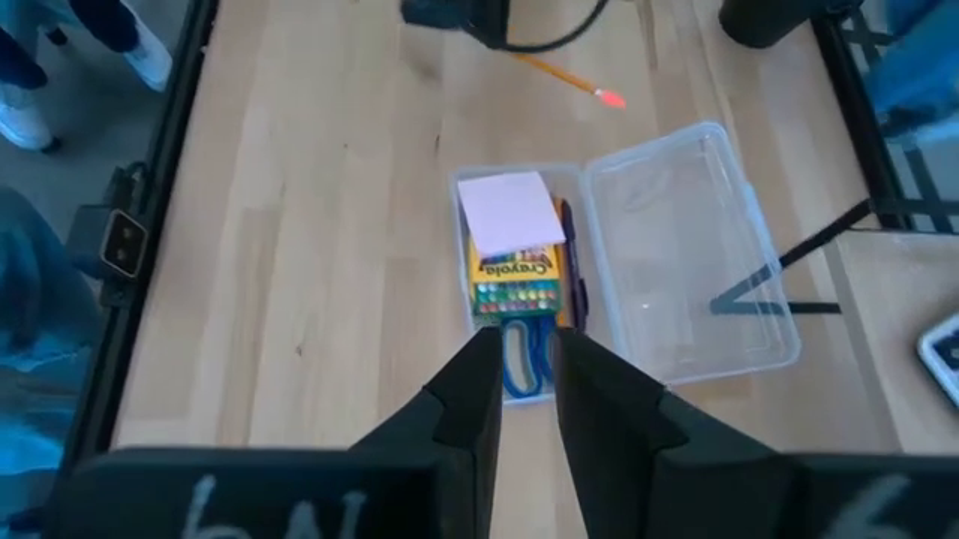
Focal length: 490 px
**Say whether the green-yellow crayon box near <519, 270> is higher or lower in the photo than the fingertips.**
higher

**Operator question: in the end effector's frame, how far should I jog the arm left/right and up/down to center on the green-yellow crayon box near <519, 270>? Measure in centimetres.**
right: 2.1 cm, then down: 9.0 cm

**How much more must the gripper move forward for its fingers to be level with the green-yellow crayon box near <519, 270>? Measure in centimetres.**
roughly 28.2 cm

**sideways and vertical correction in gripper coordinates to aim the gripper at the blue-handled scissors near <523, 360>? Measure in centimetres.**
right: 2.6 cm, then down: 16.9 cm

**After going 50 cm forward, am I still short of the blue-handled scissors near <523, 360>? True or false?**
false

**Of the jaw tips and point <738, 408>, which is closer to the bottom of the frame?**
point <738, 408>

